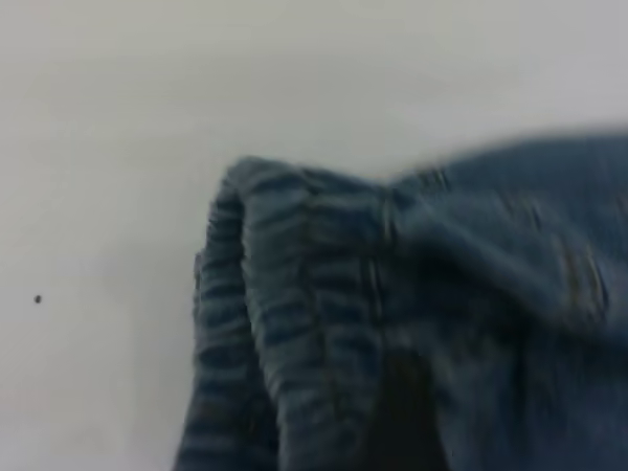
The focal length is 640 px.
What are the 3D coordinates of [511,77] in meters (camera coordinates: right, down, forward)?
(0.078, -0.062, 0.254)

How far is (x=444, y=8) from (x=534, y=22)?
0.038 m

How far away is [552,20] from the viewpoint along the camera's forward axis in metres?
0.273

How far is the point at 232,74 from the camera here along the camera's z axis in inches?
9.62

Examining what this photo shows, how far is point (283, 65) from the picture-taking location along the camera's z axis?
0.816ft

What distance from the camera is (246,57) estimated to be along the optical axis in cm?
25.0

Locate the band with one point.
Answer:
(297, 301)

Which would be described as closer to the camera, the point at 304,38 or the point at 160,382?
the point at 160,382

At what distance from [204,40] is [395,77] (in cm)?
7.5

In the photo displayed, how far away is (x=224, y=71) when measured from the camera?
24.5 centimetres

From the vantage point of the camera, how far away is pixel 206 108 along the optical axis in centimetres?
23.6

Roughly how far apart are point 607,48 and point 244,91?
151mm

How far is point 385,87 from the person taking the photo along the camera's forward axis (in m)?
0.247

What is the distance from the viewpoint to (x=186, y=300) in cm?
19.8

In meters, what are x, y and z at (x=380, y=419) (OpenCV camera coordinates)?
(0.010, 0.028, 0.097)

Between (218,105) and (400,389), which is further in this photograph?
(218,105)

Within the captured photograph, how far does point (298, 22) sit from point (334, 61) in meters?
0.024

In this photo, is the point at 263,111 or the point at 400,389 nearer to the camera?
the point at 400,389
